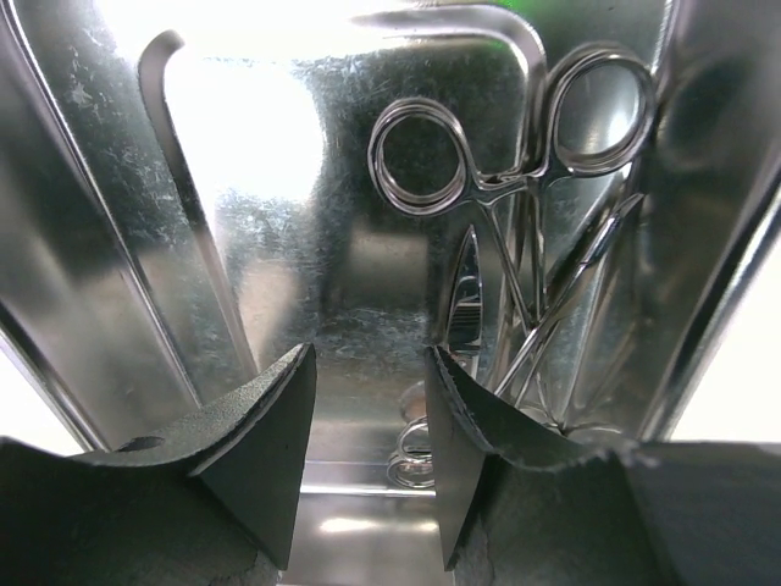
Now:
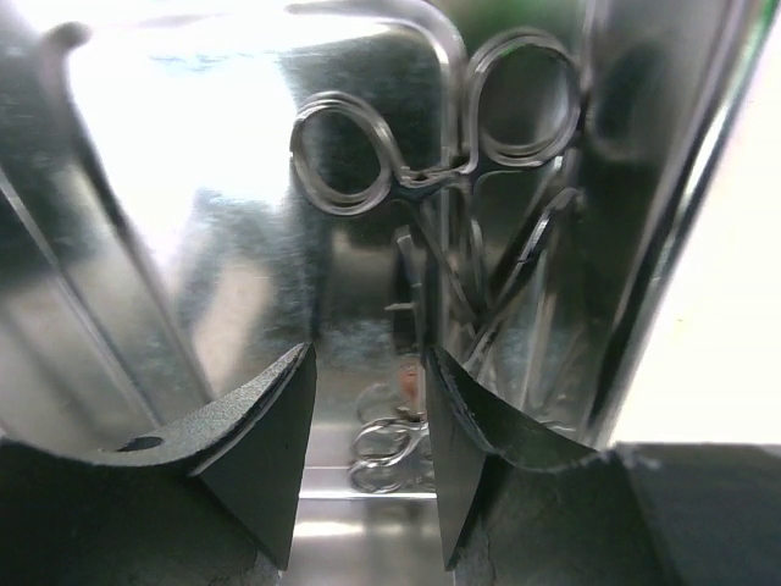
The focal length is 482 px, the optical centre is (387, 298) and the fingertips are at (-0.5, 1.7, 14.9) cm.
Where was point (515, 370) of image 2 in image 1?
[562, 371]
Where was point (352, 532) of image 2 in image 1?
[385, 527]
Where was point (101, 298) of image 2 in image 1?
[167, 290]
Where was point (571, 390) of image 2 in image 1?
[617, 392]
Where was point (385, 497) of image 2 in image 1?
[419, 494]
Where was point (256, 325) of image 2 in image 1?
[312, 319]
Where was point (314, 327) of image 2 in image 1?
[372, 323]
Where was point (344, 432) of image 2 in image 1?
[388, 429]
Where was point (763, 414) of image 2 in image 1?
out of view
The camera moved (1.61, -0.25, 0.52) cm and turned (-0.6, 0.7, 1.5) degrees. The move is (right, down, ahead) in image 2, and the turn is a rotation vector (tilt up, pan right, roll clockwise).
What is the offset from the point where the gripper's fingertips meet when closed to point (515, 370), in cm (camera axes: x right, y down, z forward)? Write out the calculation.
Same point in image 1: (562, 371)
Lens distortion: small
Corrected for the turn = (562, 371) rotated by (0.6, -0.7, -1.5) degrees = (557, 361)
Shift in x = 557 - 515 = 42 px
Pixels from centre = 557 - 387 = 170 px
Depth = (focal length * move right - pixels from centre * move ahead) / shift = (482 * 1.61 - 170 * 0.52) / 42 = (776.02 - 88.4) / 42 = 687.62 / 42 = 16.4 cm
Right of the camera = (x - centre x) * depth / focal length = (515 - 387) * 16.4 / 482 = 4.4 cm
Down from the camera = (y - centre y) * depth / focal length = (370 - 298) * 16.4 / 482 = 2.4 cm
Offset = (right, down, depth) - fingertips = (4.4, 2.4, 16.4) - (-0.5, 1.7, 14.9) = (4.9, 0.7, 1.5) cm
Between the fingers? maybe
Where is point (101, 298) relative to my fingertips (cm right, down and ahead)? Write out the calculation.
Same point in image 1: (167, 290)
Lens distortion: small
Corrected for the turn = (167, 290) rotated by (0.6, -0.7, -1.5) degrees = (160, 291)
Shift in x = 160 - 101 = 59 px
Pixels from centre = 160 - 387 = -227 px
Depth = (focal length * move right - pixels from centre * move ahead) / shift = (482 * 1.61 - (-227) * 0.52) / 59 = (776.02 - (-118.04)) / 59 = 894.06 / 59 = 15.2 cm
Right of the camera = (x - centre x) * depth / focal length = (101 - 387) * 15.2 / 482 = -9.0 cm
Down from the camera = (y - centre y) * depth / focal length = (298 - 298) * 15.2 / 482 = 0.0 cm
Offset = (right, down, depth) - fingertips = (-9.0, 0.0, 15.2) - (-0.5, 1.7, 14.9) = (-8.5, -1.7, 0.3) cm
Between the fingers? no
